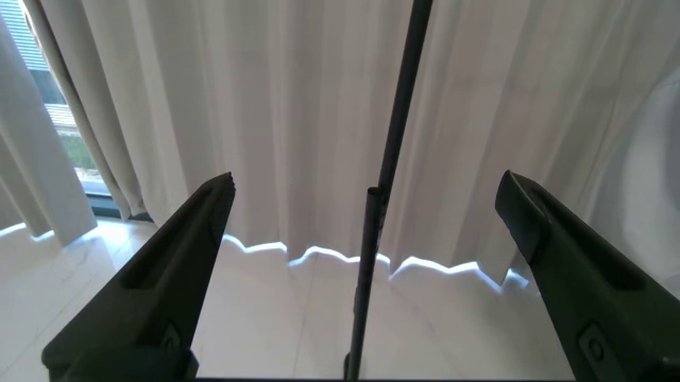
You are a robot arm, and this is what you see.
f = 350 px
For this image, determine the depth of the point at (197, 97). (Unit: mm) No need to be exact. Just the number. 1107
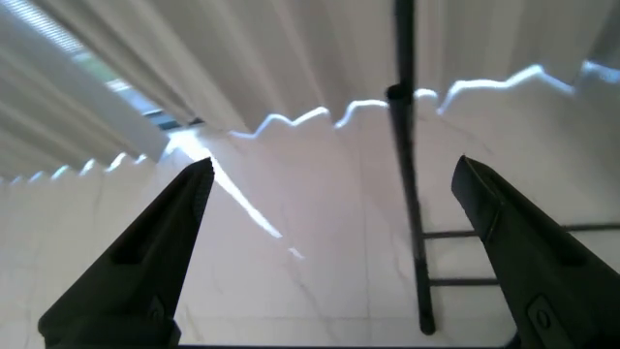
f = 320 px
For this image, determine the depth of the point at (156, 170). (Unit: mm) No need to be exact. Just the number. 1499
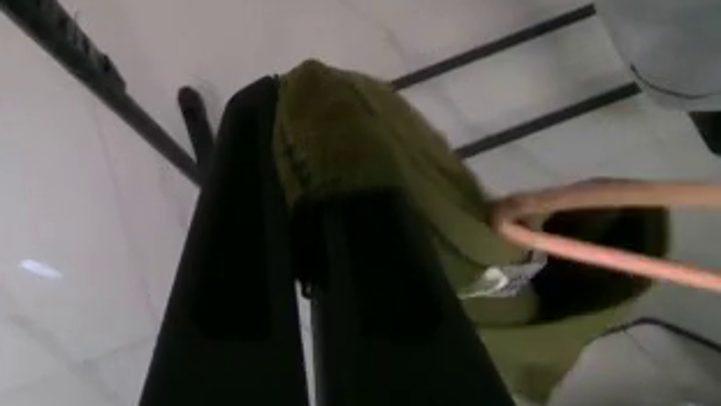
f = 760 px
For this image, determine the depth of the point at (10, 40). (Unit: mm) No need to be exact. Just the number. 1287
